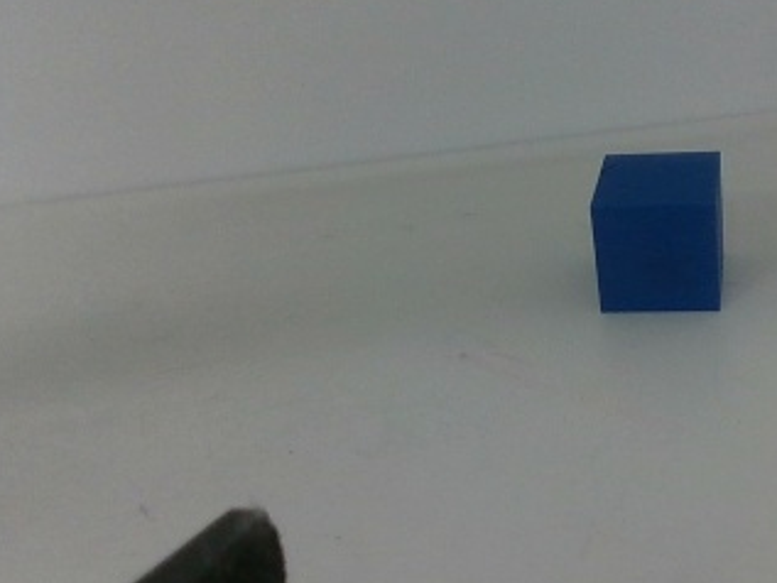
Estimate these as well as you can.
camera depth of the blue cube ... 43 cm.
the blue cube measured width ... 5 cm.
